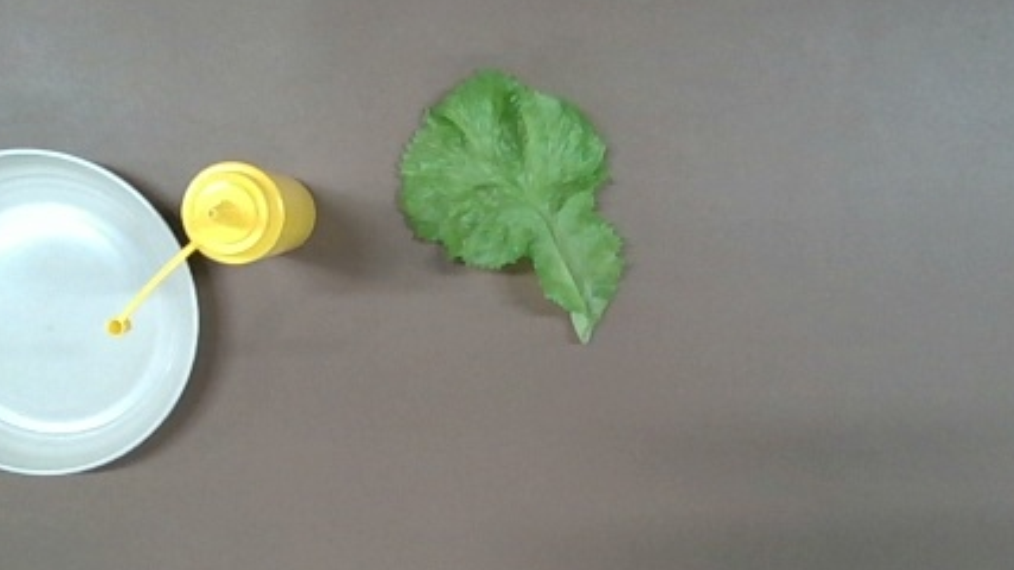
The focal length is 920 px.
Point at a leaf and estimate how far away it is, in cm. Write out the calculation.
Pixel: (514, 193)
Edge pixels: (421, 123), (623, 253)
Span in pixels = √((623 - 421)² + (253 - 123)²) = 240 px
True span ≈ 14.6 cm
Distance = focal length × true span / span in pixels = 920 × 14.6 / 240 = 56.0 cm
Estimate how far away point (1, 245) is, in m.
0.566
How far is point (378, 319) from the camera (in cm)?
57.9
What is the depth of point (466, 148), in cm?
55.4
